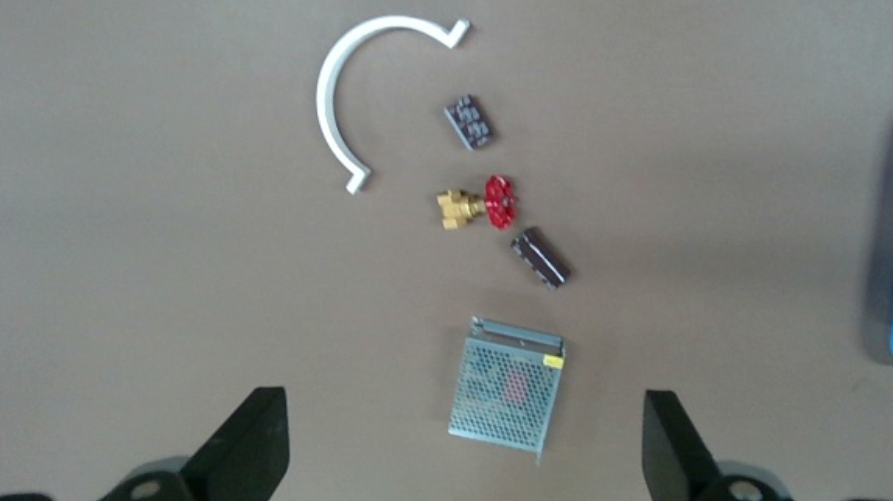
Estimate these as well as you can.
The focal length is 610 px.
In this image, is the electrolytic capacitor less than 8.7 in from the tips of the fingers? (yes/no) no
